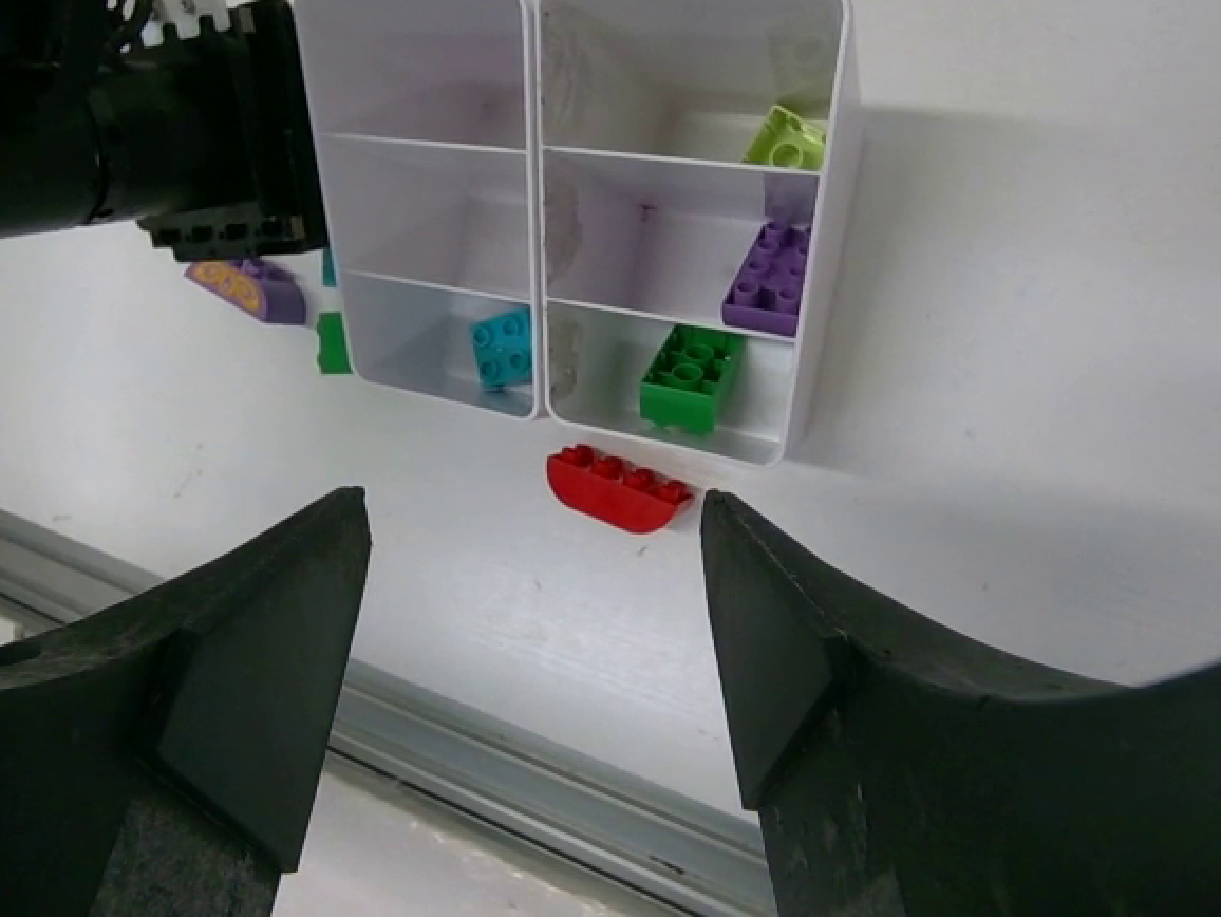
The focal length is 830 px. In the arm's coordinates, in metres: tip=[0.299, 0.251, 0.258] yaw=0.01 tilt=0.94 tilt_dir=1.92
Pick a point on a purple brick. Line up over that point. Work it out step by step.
Purple brick: pixel (763, 303)
Spot straight below the gripper: (748, 452)
Gap right in the image ≈ 0.003 m
Gap up in the image ≈ 0.057 m
Image right, in the arm's axes = (cos(yaw), sin(yaw)) = (cos(0.01), sin(0.01)) = (1.000, 0.010)
Image up, in the arm's axes = (-sin(yaw), cos(yaw)) = (-0.010, 1.000)
Move = gap right * image right + gap up * image up = 0.003 * (1.000, 0.010) + 0.057 * (-0.010, 1.000) = (0.002, 0.057) m
New position = tip + move = (0.299, 0.251) + (0.002, 0.057) = (0.301, 0.308) m
Length of the move = sqrt(0.002^2 + 0.057^2) = 0.057 m
Lined up already (within 0.02 m)? 0.057 >= 0.02, so no
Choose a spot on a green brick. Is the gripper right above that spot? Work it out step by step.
Green brick: pixel (693, 372)
Spot straight below the gripper: (748, 452)
Gap right in the image ≈ -0.031 m
Gap up in the image ≈ 0.031 m
Image right, in the arm's axes = (cos(yaw), sin(yaw)) = (cos(0.01), sin(0.01)) = (1.000, 0.010)
Image up, in the arm's axes = (-sin(yaw), cos(yaw)) = (-0.010, 1.000)
Move = gap right * image right + gap up * image up = -0.031 * (1.000, 0.010) + 0.031 * (-0.010, 1.000) = (-0.031, 0.031) m
New position = tip + move = (0.299, 0.251) + (-0.031, 0.031) = (0.268, 0.282) m
Length of the move = sqrt((-0.031)^2 + 0.031^2) = 0.044 m
Lined up (within 0.02 m)? 0.044 >= 0.02, so no
